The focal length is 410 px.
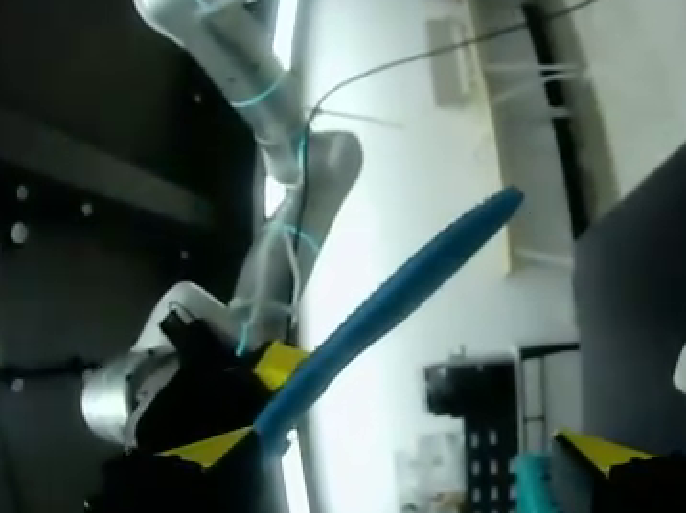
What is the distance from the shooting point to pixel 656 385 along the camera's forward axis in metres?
0.357

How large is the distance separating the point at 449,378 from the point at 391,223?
4.350 ft

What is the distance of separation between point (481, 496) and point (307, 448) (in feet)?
5.193

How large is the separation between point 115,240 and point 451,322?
8.371 feet

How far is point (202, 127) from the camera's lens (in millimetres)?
3517

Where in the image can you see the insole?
(389, 312)

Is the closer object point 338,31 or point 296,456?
point 296,456

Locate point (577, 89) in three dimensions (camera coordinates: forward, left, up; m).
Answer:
(2.479, -1.696, 1.306)

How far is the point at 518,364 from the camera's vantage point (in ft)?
8.030

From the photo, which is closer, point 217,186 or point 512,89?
point 512,89

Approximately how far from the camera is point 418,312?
3062 mm

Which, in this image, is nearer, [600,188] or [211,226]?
[600,188]

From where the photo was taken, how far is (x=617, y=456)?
0.069m

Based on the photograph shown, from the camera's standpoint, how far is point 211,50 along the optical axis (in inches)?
17.26

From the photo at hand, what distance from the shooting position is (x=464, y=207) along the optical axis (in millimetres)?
3067

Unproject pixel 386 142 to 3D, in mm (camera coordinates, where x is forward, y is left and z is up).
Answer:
(3378, -350, 983)

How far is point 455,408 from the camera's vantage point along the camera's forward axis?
8.336 feet

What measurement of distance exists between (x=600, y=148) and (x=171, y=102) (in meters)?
3.389
